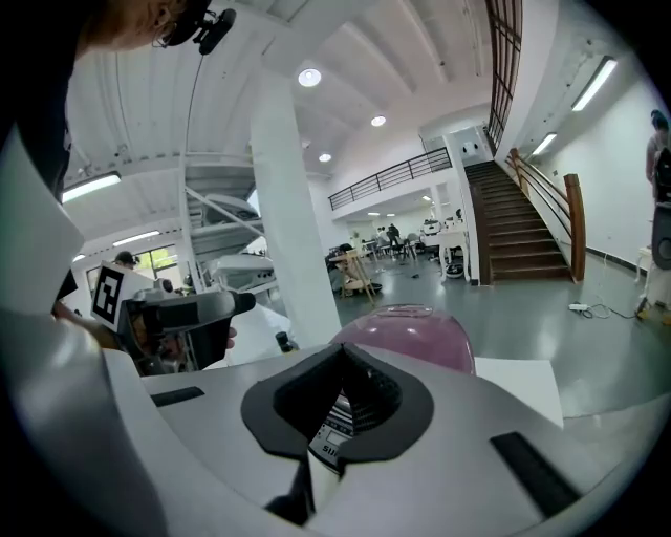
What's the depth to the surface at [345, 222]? About 791.4 cm
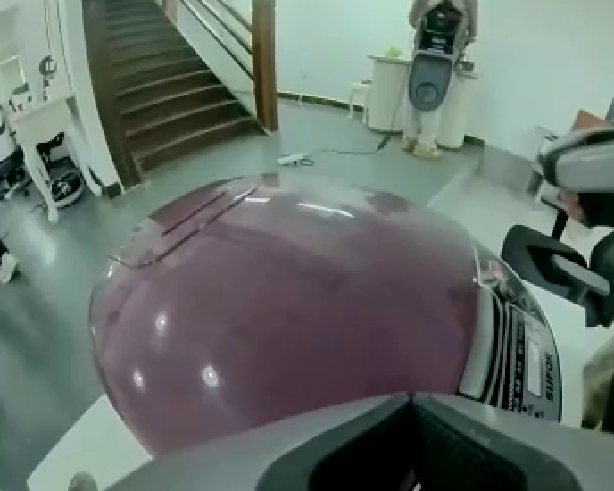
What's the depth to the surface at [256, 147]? About 239.6 cm
